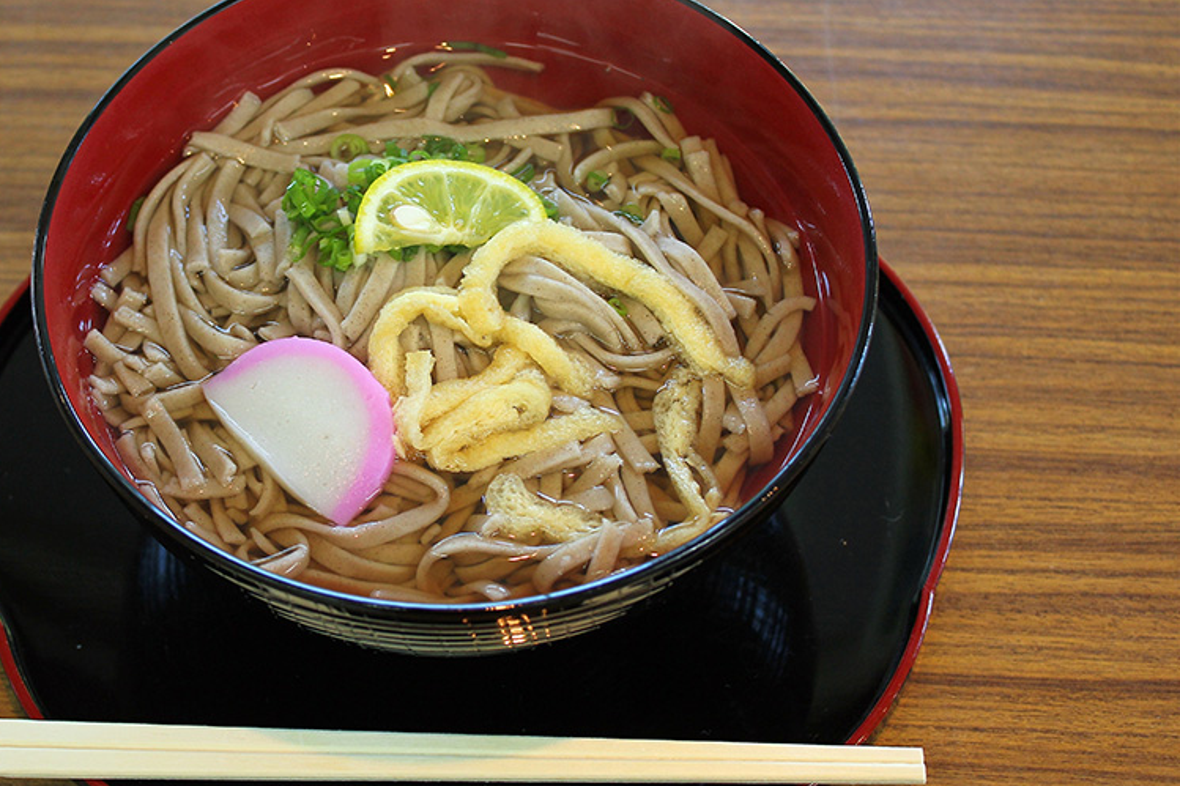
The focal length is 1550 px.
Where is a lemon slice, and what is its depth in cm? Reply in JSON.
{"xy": [440, 207], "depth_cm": 34.9}
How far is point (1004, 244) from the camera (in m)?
0.400
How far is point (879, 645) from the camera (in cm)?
32.2
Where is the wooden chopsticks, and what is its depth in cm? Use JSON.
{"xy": [426, 756], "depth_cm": 30.1}
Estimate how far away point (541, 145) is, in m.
0.377
